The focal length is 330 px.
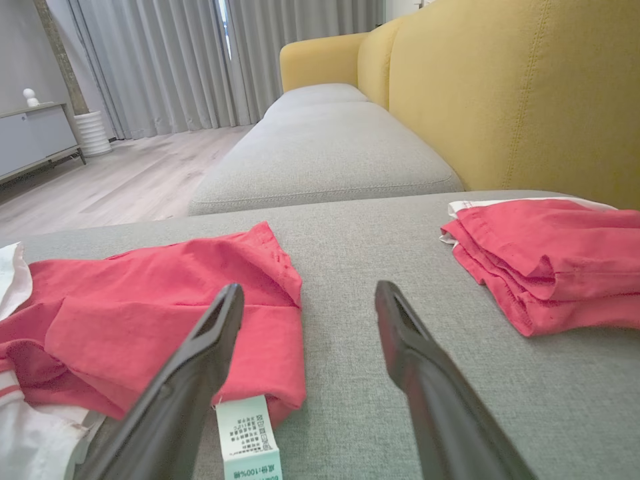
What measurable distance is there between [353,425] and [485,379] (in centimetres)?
8.1

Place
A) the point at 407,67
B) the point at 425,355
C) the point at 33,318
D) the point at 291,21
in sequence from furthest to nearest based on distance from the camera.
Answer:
the point at 291,21
the point at 407,67
the point at 33,318
the point at 425,355

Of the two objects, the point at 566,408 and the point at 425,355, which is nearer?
the point at 425,355

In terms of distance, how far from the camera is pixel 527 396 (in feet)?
0.574

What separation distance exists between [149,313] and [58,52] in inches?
142.69

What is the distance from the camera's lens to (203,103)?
3.463 meters

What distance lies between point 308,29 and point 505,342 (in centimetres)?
360.4

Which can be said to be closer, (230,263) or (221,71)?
(230,263)

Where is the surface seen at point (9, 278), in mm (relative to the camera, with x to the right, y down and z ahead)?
(-263, 32, 258)

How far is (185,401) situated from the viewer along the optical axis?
6.7cm

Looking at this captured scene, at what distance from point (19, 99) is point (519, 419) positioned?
3.513 metres

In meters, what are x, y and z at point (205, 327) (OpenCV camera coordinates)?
(-0.031, 0.024, 0.087)

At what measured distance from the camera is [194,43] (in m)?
3.221

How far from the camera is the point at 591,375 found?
183mm

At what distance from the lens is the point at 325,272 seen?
0.281 meters

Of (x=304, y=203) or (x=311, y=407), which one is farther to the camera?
(x=304, y=203)

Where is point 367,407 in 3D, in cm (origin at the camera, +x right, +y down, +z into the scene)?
(2.6, 9.2, 17.4)

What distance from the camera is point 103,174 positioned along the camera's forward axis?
2294 millimetres

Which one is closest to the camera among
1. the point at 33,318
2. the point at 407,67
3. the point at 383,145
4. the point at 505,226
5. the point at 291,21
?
the point at 33,318

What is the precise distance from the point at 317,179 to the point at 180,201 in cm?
122.9

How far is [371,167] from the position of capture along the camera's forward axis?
63.5cm

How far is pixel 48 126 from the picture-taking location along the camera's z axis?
2.317 m

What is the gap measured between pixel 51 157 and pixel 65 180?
0.772ft
